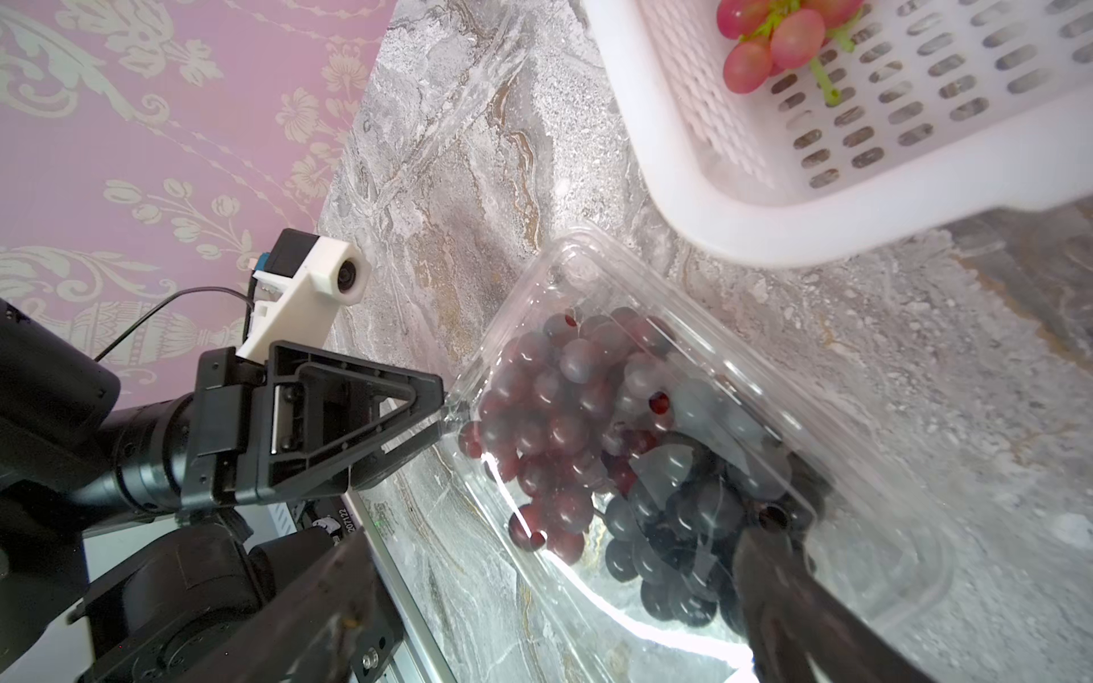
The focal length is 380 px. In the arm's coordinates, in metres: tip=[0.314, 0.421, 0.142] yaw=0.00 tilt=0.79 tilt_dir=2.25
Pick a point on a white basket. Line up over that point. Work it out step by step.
White basket: pixel (783, 179)
Going straight down, the gripper lands at: (637, 494)
Gap right in the picture ≈ 0.055 m
Gap up in the picture ≈ 0.129 m
Picture right, in the arm's axes = (cos(yaw), sin(yaw)) = (cos(0.00), sin(0.00)) = (1.000, 0.000)
Picture up, in the arm's axes = (-sin(yaw), cos(yaw)) = (0.000, 1.000)
Move = gap right × picture right + gap up × picture up = 0.055 × (1.000, 0.000) + 0.129 × (0.000, 1.000) = (0.055, 0.129) m
New position = tip + move = (0.314, 0.421) + (0.055, 0.129) = (0.369, 0.550) m
Length of the move = √(0.055² + 0.129²) = 0.140 m
Lined up before the move (within 0.02 m)? 0.140 ≥ 0.02, so no
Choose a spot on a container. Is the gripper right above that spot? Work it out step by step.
Container: pixel (521, 425)
Going straight down, the gripper lands at: (637, 494)
Gap right in the picture ≈ -0.052 m
Gap up in the picture ≈ 0.022 m
Picture right, in the arm's axes = (cos(yaw), sin(yaw)) = (cos(0.00), sin(0.00)) = (1.000, 0.000)
Picture up, in the arm's axes = (-sin(yaw), cos(yaw)) = (0.000, 1.000)
Move = gap right × picture right + gap up × picture up = -0.052 × (1.000, 0.000) + 0.022 × (0.000, 1.000) = (-0.052, 0.022) m
New position = tip + move = (0.314, 0.421) + (-0.052, 0.022) = (0.262, 0.443) m
Length of the move = √((-0.052)² + 0.022²) = 0.056 m
Lined up (within 0.02 m)? 0.056 ≥ 0.02, so no
